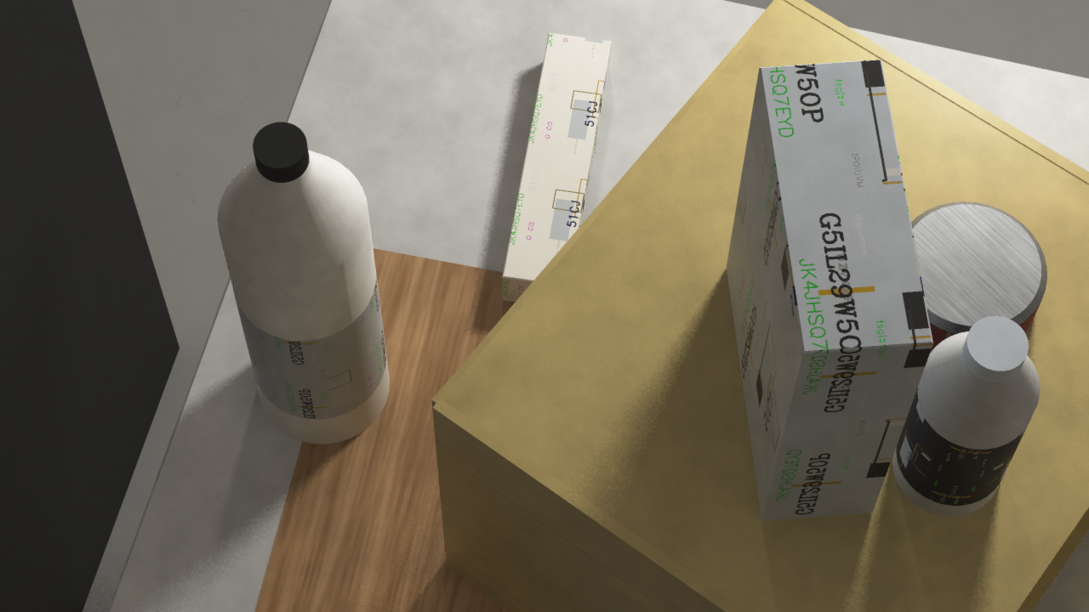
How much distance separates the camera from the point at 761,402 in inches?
46.88

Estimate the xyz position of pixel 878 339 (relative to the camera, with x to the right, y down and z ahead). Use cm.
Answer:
(15.3, 1.5, 104.2)

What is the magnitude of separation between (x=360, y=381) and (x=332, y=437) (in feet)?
0.23

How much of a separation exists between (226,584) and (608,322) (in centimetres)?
35.2

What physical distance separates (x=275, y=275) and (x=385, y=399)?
0.24 metres

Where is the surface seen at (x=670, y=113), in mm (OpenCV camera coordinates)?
(91, -139, 1634)

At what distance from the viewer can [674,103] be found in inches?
64.49

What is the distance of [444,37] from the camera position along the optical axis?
1.66 metres

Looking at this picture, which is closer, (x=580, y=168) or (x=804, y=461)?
(x=804, y=461)

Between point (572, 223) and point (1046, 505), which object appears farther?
point (572, 223)

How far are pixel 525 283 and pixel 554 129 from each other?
0.396 ft

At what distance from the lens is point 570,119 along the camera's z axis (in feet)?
5.21

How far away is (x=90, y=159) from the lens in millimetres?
2082

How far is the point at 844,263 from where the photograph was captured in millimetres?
1060

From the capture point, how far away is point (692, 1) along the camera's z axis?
1679 millimetres

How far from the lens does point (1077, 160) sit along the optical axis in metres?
1.62

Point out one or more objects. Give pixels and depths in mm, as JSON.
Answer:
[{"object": "box", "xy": [556, 156], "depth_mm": 1575}, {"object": "can", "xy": [977, 267], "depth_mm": 1256}]
